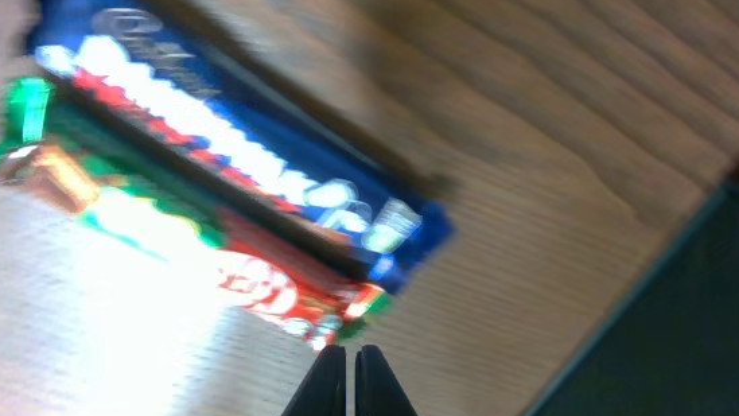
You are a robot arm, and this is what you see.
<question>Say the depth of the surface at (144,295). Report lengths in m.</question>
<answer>0.172</answer>
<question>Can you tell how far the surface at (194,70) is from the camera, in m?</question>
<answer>0.120</answer>
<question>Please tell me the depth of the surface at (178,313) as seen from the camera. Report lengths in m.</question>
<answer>0.177</answer>
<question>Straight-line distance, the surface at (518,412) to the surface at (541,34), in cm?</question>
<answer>17.9</answer>
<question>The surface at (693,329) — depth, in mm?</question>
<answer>164</answer>
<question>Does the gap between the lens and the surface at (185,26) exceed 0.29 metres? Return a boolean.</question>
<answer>False</answer>
